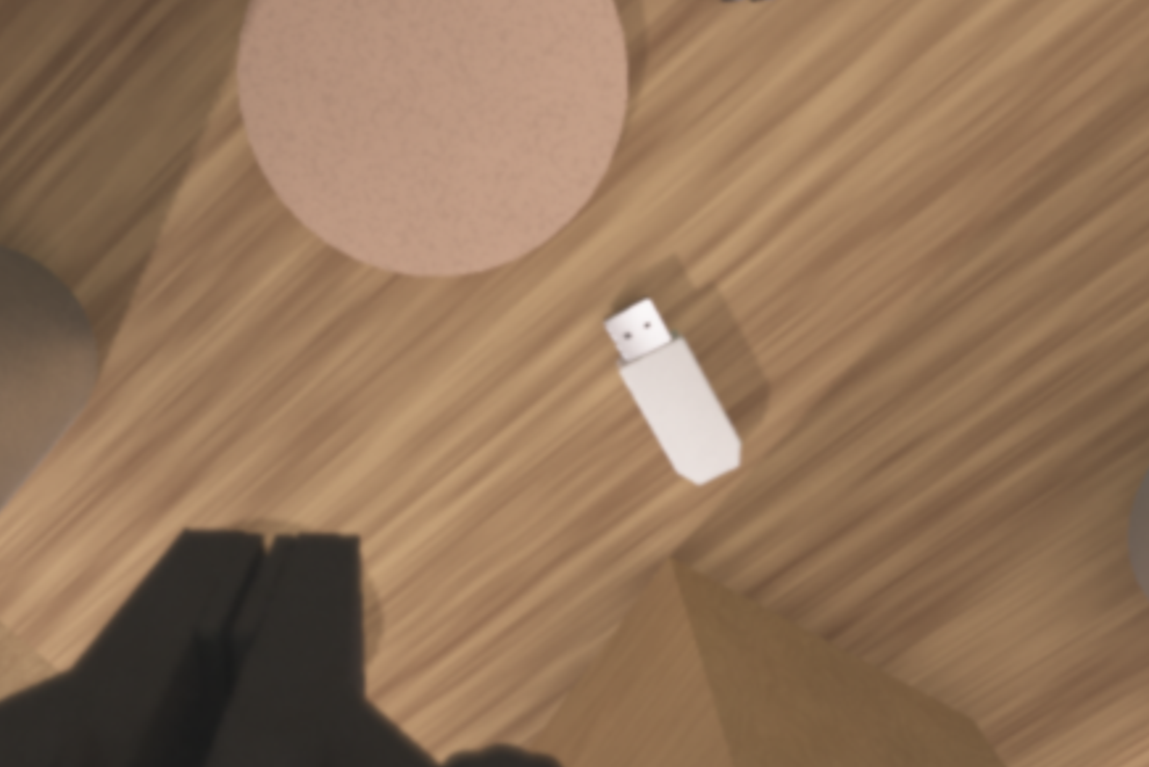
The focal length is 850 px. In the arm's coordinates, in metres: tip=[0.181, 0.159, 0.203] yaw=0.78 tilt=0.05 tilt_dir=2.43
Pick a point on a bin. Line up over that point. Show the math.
Bin: pixel (799, 763)
Spot straight below the gripper: (418, 279)
Offset right in the image ≈ 0.083 m
Offset up in the image ≈ -0.084 m
Image right, in the arm's axes = (cos(yaw), sin(yaw)) = (cos(0.78), sin(0.78)) = (0.711, 0.703)
Image up, in the arm's axes = (-sin(yaw), cos(yaw)) = (-0.703, 0.711)
Move = offset right × image right + offset up × image up = 0.083 × (0.711, 0.703) + (-0.084) × (-0.703, 0.711) = (0.118, -0.001) m
New position = tip + move = (0.181, 0.159) + (0.118, -0.001) = (0.299, 0.158) m
Distance to move = √(0.118² + (-0.001)²) = 0.118 m
Lined up to begin with (within 0.02 m)? 0.118 ≥ 0.02, so no
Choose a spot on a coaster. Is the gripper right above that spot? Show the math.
Coaster: pixel (433, 75)
Spot straight below the gripper: (418, 279)
Offset right in the image ≈ 0.003 m
Offset up in the image ≈ 0.049 m
Image right, in the arm's axes = (cos(yaw), sin(yaw)) = (cos(0.78), sin(0.78)) = (0.711, 0.703)
Image up, in the arm's axes = (-sin(yaw), cos(yaw)) = (-0.703, 0.711)
Move = offset right × image right + offset up × image up = 0.003 × (0.711, 0.703) + 0.049 × (-0.703, 0.711) = (-0.032, 0.037) m
New position = tip + move = (0.181, 0.159) + (-0.032, 0.037) = (0.149, 0.196) m
Distance to move = √((-0.032)² + 0.037²) = 0.049 m
Lined up (within 0.02 m)? 0.049 ≥ 0.02, so no
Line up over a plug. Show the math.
Plug: pixel (673, 394)
Spot straight below the gripper: (418, 279)
Offset right in the image ≈ 0.062 m
Offset up in the image ≈ -0.025 m
Image right, in the arm's axes = (cos(yaw), sin(yaw)) = (cos(0.78), sin(0.78)) = (0.711, 0.703)
Image up, in the arm's axes = (-sin(yaw), cos(yaw)) = (-0.703, 0.711)
Move = offset right × image right + offset up × image up = 0.062 × (0.711, 0.703) + (-0.025) × (-0.703, 0.711) = (0.062, 0.026) m
New position = tip + move = (0.181, 0.159) + (0.062, 0.026) = (0.243, 0.185) m
Distance to move = √(0.062² + 0.026²) = 0.067 m
Lined up to begin with (within 0.02 m)? 0.067 ≥ 0.02, so no
